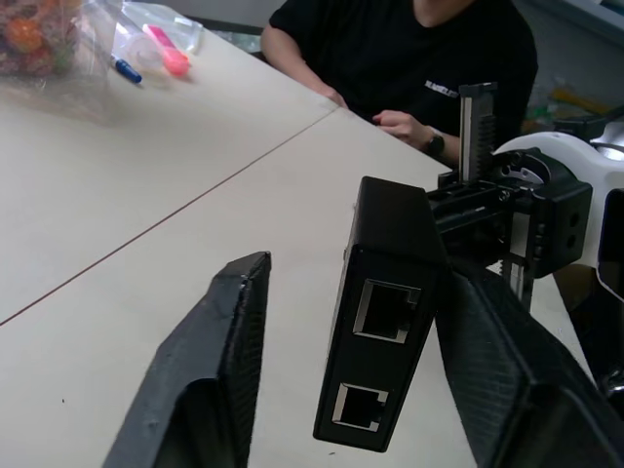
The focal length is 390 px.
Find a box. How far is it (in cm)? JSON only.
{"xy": [384, 323], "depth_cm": 8.9}
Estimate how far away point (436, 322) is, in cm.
9.6
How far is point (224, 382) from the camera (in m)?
0.060
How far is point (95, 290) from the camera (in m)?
0.226
